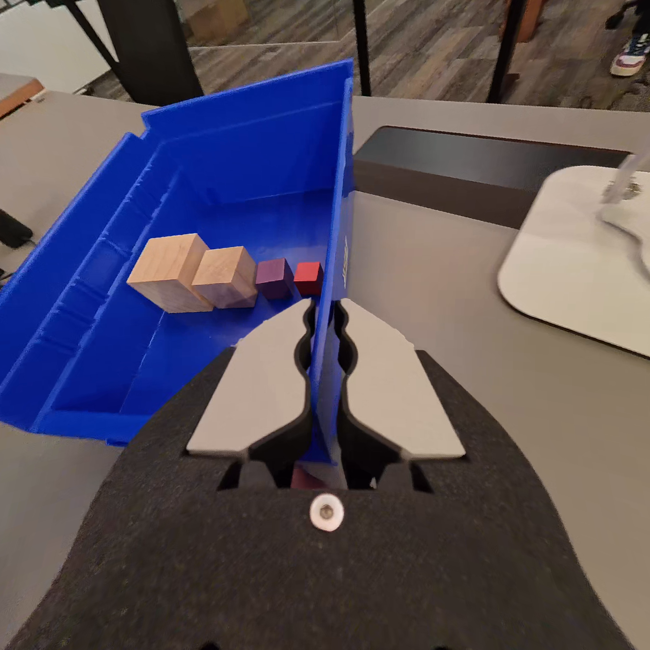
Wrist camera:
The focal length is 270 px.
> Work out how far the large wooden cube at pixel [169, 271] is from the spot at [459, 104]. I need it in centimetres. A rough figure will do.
About 38 cm
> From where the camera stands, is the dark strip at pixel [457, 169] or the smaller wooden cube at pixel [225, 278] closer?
The smaller wooden cube
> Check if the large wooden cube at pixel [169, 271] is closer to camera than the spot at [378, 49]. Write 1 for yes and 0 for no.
1
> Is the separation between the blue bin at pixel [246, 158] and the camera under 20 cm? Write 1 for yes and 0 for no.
0
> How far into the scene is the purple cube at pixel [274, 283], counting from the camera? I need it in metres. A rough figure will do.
About 0.22 m
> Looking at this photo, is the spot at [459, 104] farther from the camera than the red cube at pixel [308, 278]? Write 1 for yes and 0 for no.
1
